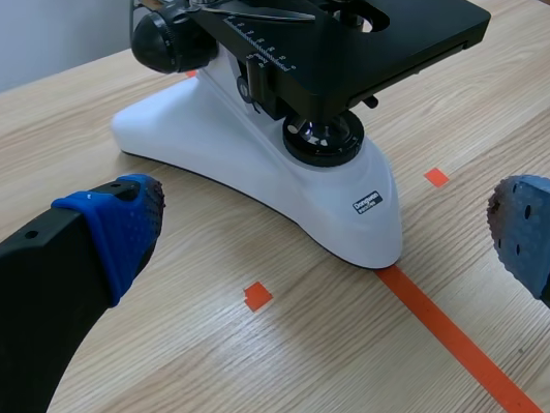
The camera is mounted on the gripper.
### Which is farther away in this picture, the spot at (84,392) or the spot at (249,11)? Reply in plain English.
The spot at (84,392) is deeper.

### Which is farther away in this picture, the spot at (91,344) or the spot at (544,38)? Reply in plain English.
The spot at (544,38) is deeper.

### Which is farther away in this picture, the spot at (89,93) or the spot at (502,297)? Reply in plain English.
The spot at (89,93) is deeper.

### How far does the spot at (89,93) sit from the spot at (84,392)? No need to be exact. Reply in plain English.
approx 338 millimeters

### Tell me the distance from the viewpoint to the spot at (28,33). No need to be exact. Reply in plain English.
I'd estimate 1192 millimeters.

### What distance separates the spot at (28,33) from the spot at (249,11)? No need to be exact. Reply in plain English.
It's about 1245 millimeters.

